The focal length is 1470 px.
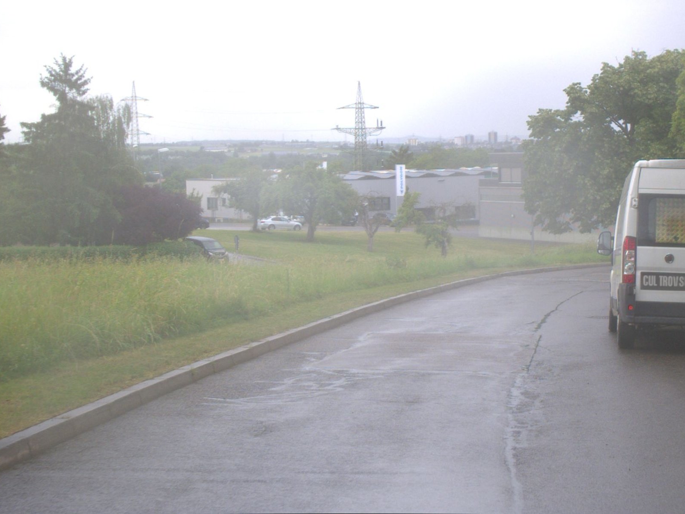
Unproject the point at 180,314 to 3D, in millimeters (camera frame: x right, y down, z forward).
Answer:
(-2102, 735, 18997)

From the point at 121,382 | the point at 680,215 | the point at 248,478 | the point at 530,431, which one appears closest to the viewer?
the point at 248,478

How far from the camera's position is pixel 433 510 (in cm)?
820

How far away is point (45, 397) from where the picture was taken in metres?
12.1

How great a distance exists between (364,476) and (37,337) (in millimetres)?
5667

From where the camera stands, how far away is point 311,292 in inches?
1084

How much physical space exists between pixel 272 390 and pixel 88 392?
234cm

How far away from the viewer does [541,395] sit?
13.9 meters

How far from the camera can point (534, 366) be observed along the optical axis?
17.0 m

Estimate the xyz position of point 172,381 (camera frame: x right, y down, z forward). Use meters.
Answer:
(-1.58, 1.15, 13.62)

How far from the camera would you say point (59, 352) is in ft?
47.1

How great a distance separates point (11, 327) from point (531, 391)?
525 cm

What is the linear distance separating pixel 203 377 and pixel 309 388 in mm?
1093

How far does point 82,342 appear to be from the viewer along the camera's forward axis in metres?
15.2

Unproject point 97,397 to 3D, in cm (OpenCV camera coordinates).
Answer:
(-203, 115, 1217)

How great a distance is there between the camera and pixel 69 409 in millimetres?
11450

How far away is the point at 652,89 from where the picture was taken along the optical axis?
206 feet

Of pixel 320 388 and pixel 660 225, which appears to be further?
pixel 660 225

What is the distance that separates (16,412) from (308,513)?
12.5 feet

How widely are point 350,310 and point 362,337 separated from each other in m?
3.93

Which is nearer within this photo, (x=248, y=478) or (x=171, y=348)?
(x=248, y=478)

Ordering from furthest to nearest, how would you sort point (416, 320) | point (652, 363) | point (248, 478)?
point (416, 320) > point (652, 363) > point (248, 478)

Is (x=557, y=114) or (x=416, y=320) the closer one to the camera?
(x=416, y=320)
